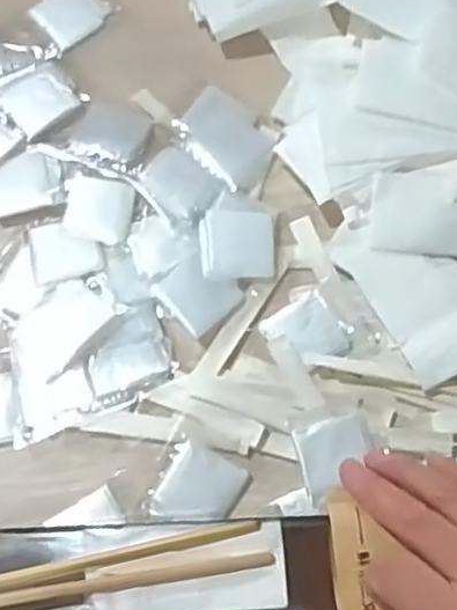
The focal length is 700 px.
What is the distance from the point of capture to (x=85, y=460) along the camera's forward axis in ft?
1.255

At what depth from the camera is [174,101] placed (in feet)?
1.459

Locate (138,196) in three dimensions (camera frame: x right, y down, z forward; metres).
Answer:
(-0.054, -0.064, 0.419)

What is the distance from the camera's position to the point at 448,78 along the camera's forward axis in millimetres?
411

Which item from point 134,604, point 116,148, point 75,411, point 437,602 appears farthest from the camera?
point 116,148

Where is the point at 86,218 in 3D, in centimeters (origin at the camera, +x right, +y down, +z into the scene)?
(-8.3, -5.0, 41.4)

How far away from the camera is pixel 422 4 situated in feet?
1.375

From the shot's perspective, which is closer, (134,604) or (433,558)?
(433,558)

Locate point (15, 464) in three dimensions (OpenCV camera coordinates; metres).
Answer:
(-0.115, 0.087, 0.378)

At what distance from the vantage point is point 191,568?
35.3 centimetres

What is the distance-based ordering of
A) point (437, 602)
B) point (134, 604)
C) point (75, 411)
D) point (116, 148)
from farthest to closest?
point (116, 148) > point (75, 411) > point (134, 604) > point (437, 602)

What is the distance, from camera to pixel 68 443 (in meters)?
0.383

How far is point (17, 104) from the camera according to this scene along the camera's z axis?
437mm

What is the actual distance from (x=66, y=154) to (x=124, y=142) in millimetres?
36

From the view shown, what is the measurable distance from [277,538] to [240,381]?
87mm

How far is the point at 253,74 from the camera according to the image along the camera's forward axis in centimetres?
45.4

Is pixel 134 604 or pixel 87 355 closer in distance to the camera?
pixel 134 604

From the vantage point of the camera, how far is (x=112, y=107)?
0.441 m

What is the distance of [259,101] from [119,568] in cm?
28.8

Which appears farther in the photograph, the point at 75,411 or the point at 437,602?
the point at 75,411

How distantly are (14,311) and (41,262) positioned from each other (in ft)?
0.107

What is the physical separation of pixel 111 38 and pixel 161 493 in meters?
0.286

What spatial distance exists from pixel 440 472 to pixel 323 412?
70 millimetres
